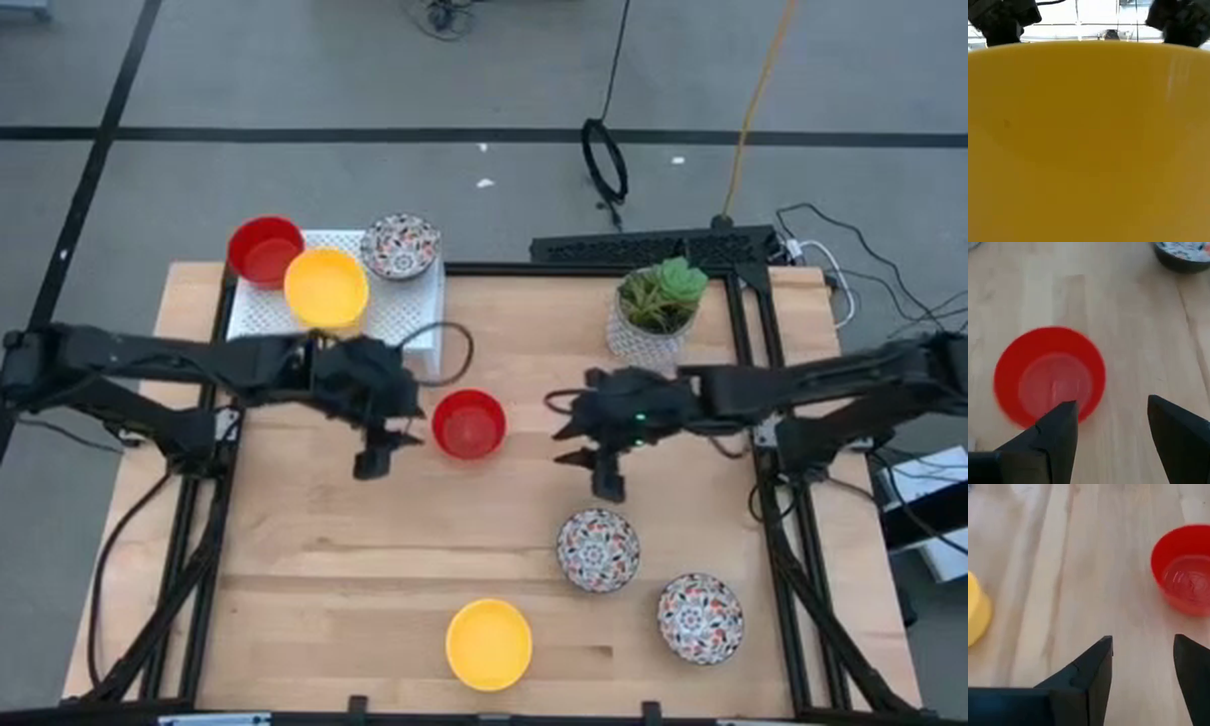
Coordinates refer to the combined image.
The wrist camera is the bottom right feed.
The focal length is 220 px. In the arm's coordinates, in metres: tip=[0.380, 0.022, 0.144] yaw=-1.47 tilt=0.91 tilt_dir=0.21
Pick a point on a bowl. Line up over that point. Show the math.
Bowl: at (1204, 567)
Going straight down, the gripper lands at: (1149, 691)
Offset right in the image ≈ 0.084 m
Offset up in the image ≈ 0.150 m
Image right, in the arm's axes = (cos(yaw), sin(yaw)) = (cos(-1.47), sin(-1.47)) = (0.101, -0.995)
Image up, in the arm's axes = (-sin(yaw), cos(yaw)) = (0.995, 0.101)
Move = offset right × image right + offset up × image up = 0.084 × (0.101, -0.995) + 0.150 × (0.995, 0.101) = (0.158, -0.068) m
Target = tip + move = (0.380, 0.022) + (0.158, -0.068) = (0.538, -0.046) m
Length of the move = √(0.158² + (-0.068)²) = 0.172 m
Lined up to begin with (within 0.02 m)? 0.172 ≥ 0.02, so no
